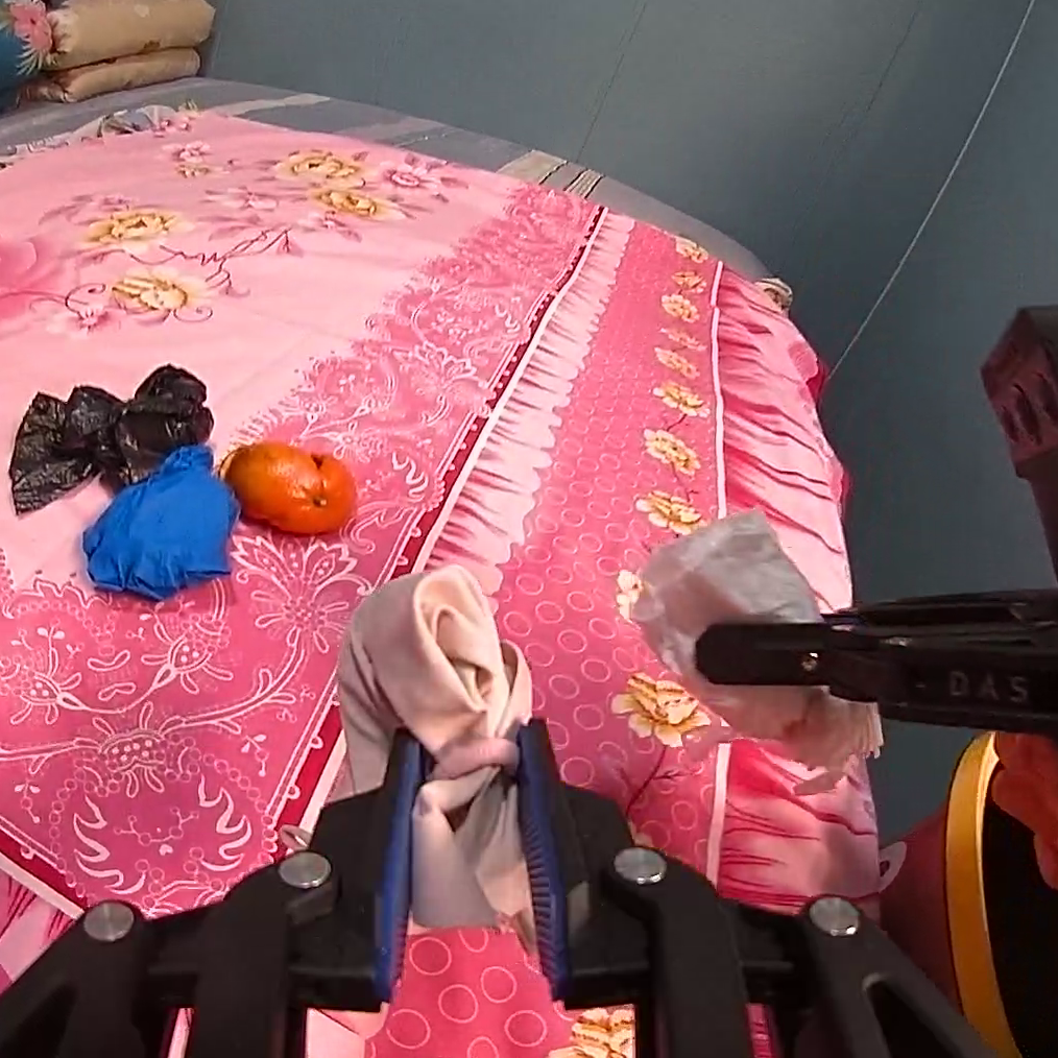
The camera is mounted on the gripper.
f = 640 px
For the crinkled black plastic bag @ (106, 431) to get to the orange mandarin peel, it must be dragged across the image to the right.
In this photo, the way the crumpled pale pink cloth wad must go, left or right, to reach the crumpled blue plastic glove is left.
Vertical direction of the crumpled pale pink cloth wad from the crinkled black plastic bag @ (106, 431) in the frame: down
For the orange mandarin peel versus the crumpled pale pink cloth wad in the camera frame, the vertical direction is up.
the depth move for the crumpled pale pink cloth wad to reach the crinkled black plastic bag @ (106, 431), relative to the camera, is farther
Pushing the orange mandarin peel to the crumpled pale pink cloth wad moves it, in depth from the camera, closer
